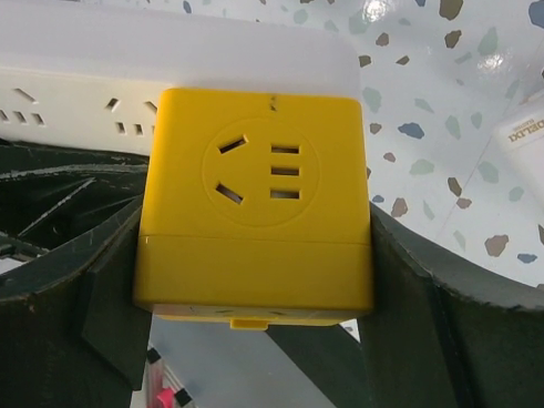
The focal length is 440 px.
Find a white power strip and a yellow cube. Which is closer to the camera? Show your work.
White power strip: pixel (68, 74), depth ≈ 13.0 cm
Yellow cube: pixel (255, 235), depth ≈ 10.5 cm
Comparison: 10.5 < 13.0
Closer to the camera: yellow cube
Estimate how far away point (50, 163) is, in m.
0.163
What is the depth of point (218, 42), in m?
0.133
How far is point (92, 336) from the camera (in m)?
0.081
